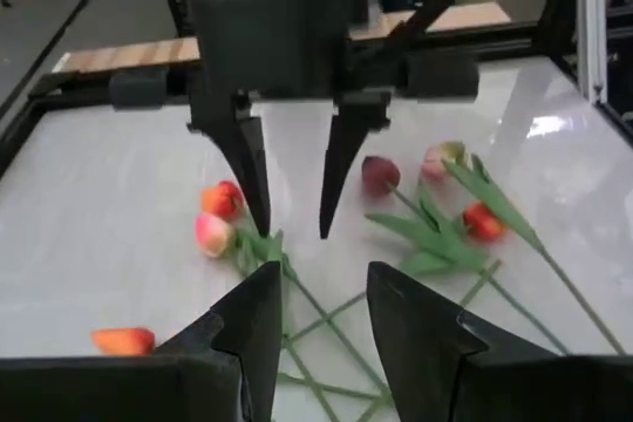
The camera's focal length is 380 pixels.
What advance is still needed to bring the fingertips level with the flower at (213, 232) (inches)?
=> Approximately 8.5 inches.
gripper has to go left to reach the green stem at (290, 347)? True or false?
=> True.
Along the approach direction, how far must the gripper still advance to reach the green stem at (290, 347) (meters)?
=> Approximately 0.144 meters.
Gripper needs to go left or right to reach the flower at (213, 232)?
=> Left.
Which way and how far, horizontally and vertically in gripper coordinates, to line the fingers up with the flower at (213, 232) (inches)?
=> 3.1 inches to the left, 3.0 inches down.
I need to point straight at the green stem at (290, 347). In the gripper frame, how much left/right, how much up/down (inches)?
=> 0.4 inches to the left, 5.6 inches down.
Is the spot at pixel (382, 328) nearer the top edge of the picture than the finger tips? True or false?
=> False.
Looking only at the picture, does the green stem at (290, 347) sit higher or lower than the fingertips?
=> Lower.
